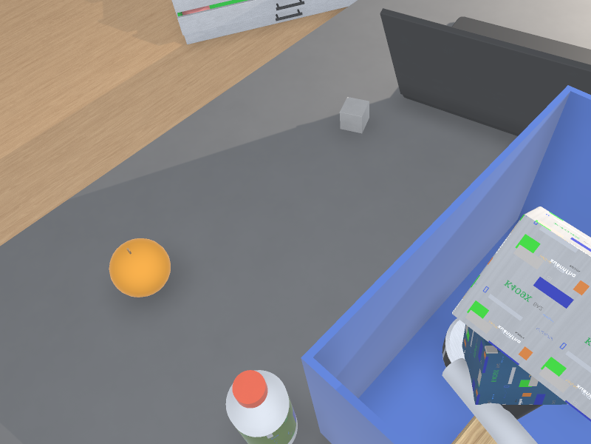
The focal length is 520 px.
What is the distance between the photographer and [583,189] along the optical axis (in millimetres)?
577

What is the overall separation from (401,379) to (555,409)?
0.524 ft

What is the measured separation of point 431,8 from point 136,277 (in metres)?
0.74

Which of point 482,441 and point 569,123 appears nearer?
point 482,441

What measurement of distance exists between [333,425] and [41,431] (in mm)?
351

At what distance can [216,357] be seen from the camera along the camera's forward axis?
0.62m

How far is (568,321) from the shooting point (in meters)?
0.37

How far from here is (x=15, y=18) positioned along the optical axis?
2372 millimetres

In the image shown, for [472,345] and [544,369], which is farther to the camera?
[472,345]

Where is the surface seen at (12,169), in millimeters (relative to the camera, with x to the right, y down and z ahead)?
(-983, -181, 1804)

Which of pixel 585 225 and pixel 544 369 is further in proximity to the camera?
pixel 585 225

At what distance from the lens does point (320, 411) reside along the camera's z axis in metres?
0.47

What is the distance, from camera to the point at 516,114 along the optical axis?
0.72 m

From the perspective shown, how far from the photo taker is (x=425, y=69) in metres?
0.73

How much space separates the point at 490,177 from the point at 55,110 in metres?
1.88

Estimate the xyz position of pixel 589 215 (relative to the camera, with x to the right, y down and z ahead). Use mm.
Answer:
(336, -7, 595)

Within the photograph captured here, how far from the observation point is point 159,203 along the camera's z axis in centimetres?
77.1
